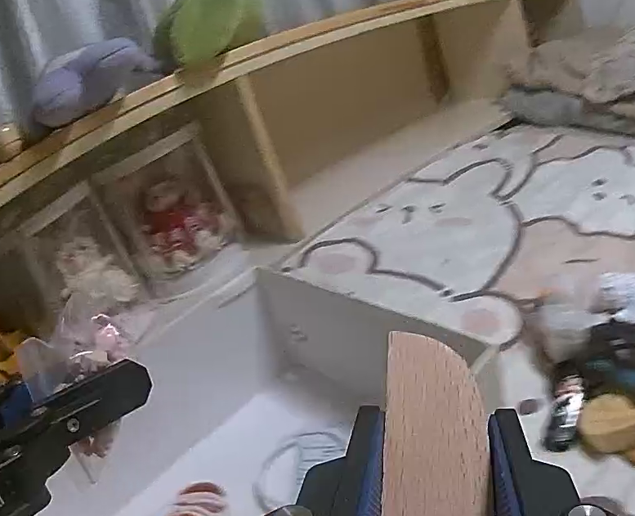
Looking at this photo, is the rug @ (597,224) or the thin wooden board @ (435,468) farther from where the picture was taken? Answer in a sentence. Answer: Of the pair the rug @ (597,224) and the thin wooden board @ (435,468), the one farther out is the rug.
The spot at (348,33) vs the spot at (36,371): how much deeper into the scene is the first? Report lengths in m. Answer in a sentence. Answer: Subtracting the depth of the spot at (36,371) from that of the spot at (348,33) gives 0.533 m.
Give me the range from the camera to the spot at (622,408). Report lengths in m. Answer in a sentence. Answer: The distance between the lens and the spot at (622,408) is 0.304 m.
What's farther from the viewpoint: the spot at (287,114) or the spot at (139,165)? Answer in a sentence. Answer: As for the spot at (287,114) and the spot at (139,165), the farther away is the spot at (287,114).
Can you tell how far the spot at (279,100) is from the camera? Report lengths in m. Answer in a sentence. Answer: Measured from the camera, the spot at (279,100) is 0.951 m away.
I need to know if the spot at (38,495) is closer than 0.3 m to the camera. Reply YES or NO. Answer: YES
